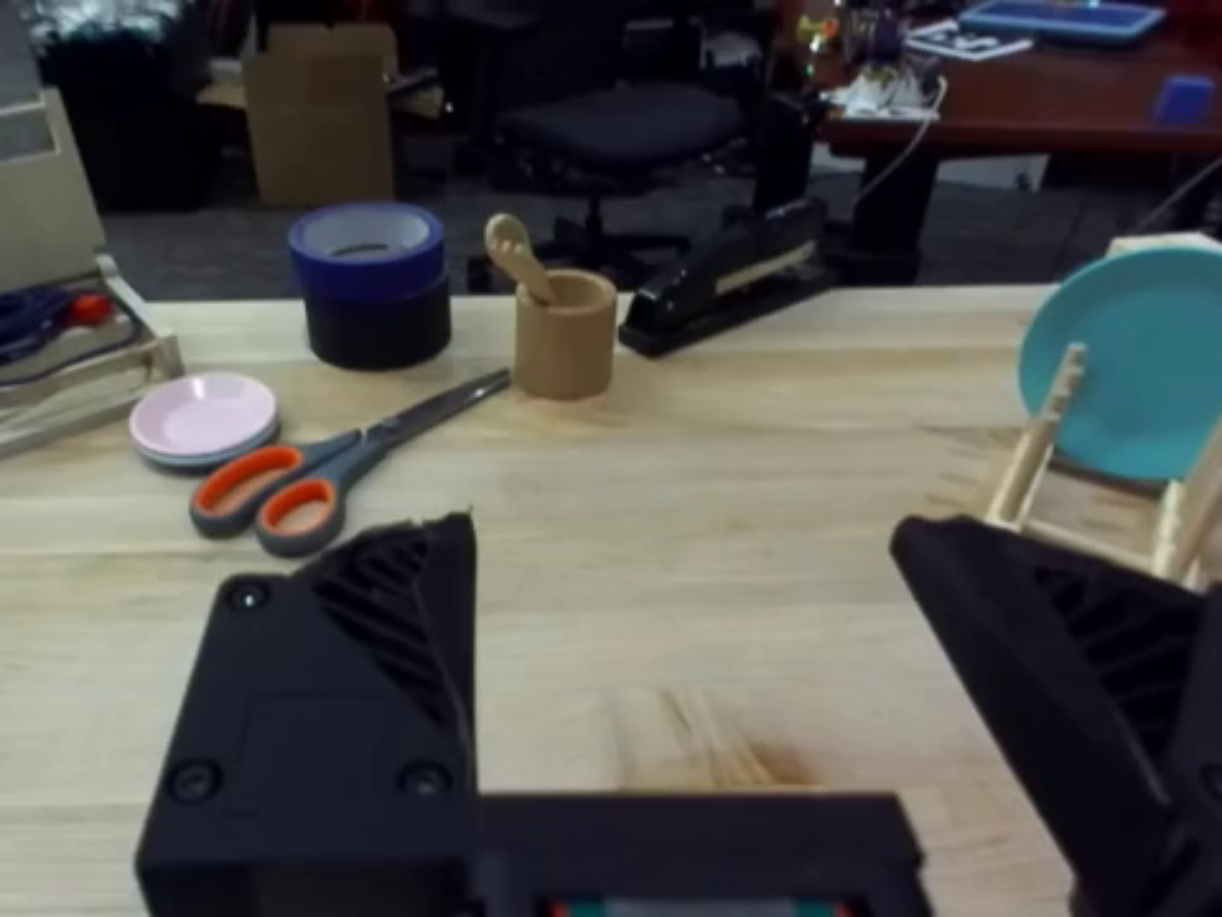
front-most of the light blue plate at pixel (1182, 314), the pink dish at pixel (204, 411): the light blue plate
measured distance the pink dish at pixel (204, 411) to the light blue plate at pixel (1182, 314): 19.5 inches
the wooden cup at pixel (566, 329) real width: 2.2 inches
